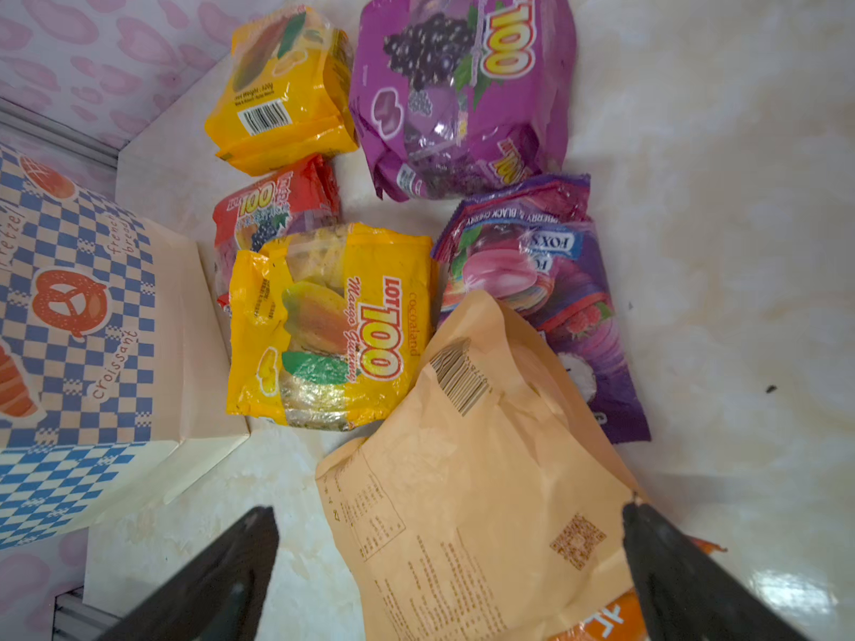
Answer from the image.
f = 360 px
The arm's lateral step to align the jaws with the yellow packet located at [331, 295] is 8 cm left.
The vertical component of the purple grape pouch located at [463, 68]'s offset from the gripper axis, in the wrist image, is 12 cm up.
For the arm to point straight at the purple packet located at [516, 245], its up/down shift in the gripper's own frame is 2 cm up.
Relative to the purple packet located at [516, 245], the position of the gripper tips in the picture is lower.
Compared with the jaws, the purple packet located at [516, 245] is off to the right.
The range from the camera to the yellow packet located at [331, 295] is 26 cm.
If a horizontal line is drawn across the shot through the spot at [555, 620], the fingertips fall above it.
